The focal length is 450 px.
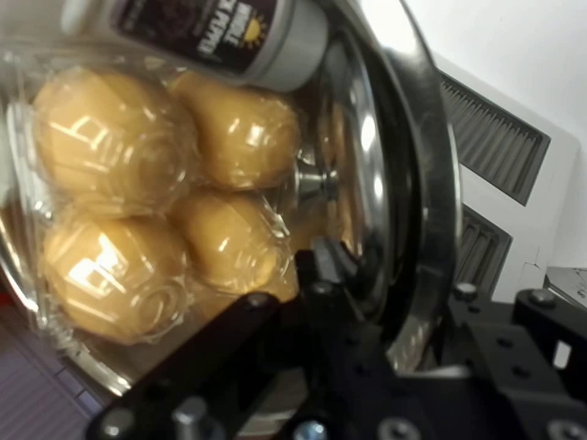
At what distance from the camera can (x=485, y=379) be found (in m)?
0.090

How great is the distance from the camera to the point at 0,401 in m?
0.417

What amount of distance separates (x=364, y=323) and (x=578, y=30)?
64.4cm

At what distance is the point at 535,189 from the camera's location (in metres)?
0.485

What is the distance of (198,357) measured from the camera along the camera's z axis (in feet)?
0.320

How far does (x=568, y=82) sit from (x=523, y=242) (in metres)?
0.329

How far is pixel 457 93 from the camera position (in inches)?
23.82

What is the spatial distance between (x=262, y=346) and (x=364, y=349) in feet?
0.091

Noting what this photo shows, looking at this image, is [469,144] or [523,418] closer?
[523,418]

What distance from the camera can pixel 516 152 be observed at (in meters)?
0.536

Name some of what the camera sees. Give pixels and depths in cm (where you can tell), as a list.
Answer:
- pepper jar (224, 36)
- bowl (439, 232): 12.3 cm

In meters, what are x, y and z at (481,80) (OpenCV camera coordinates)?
(0.270, -0.201, 0.661)

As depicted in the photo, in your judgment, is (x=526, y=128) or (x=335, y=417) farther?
(x=526, y=128)

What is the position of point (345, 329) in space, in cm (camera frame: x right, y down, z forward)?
(1.2, 2.5, 10.2)

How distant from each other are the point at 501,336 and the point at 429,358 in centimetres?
3.5

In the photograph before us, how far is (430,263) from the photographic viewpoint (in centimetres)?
12.5

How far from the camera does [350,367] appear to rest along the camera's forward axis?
90mm
